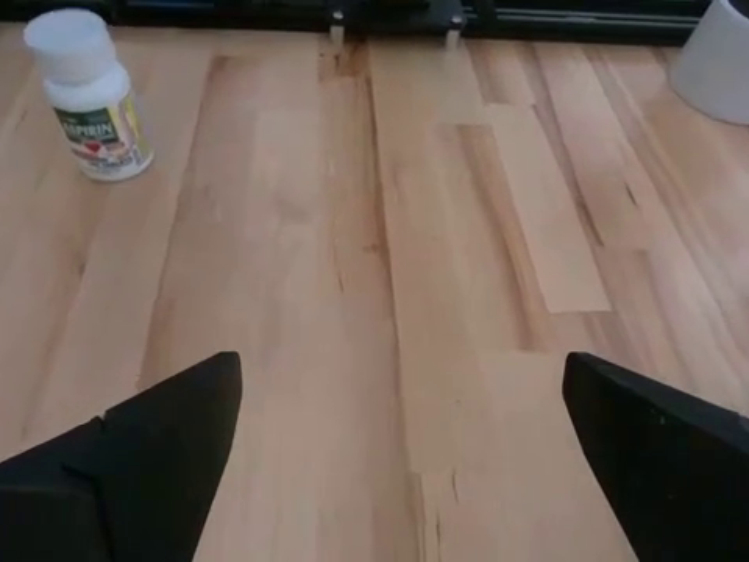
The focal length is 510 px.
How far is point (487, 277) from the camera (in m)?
0.317
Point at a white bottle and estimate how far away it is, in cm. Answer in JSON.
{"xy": [86, 78], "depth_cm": 28.7}
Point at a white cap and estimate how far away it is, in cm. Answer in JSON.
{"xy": [69, 39], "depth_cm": 27.7}
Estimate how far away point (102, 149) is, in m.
0.318
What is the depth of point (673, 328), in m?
0.304
